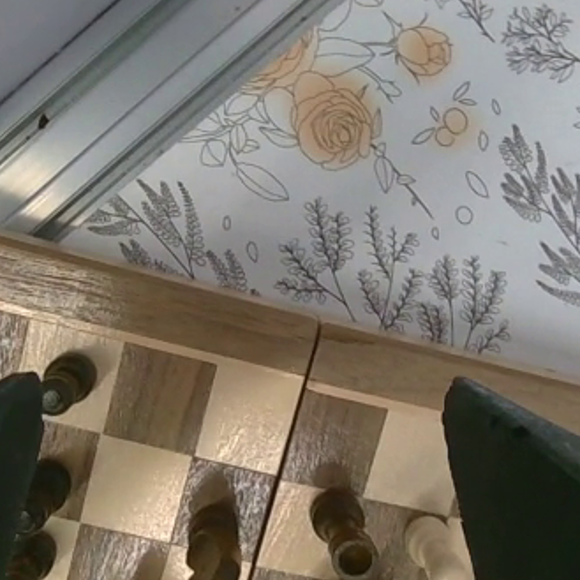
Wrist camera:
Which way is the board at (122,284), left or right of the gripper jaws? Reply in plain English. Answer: To grasp the board at (122,284), the jaws have to slide left.
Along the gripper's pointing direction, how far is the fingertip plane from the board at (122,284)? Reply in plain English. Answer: To be level with the board at (122,284), the gripper must still advance 5.8 centimeters.
